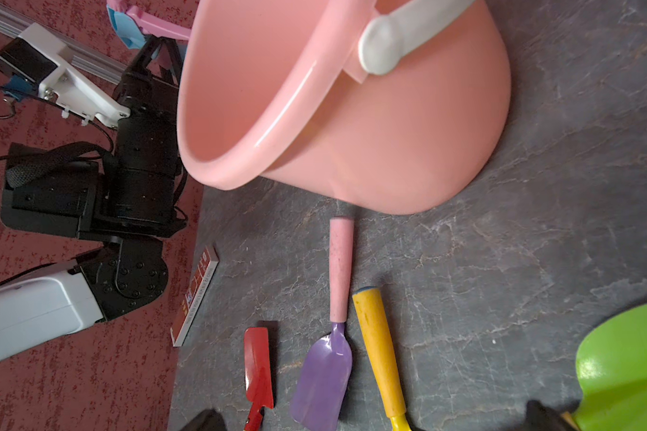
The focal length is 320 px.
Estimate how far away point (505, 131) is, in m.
0.258
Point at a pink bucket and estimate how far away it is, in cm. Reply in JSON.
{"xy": [384, 142], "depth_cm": 18.5}
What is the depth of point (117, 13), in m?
0.326
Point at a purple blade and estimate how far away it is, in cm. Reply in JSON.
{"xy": [317, 397], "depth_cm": 33.2}
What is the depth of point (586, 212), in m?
0.210
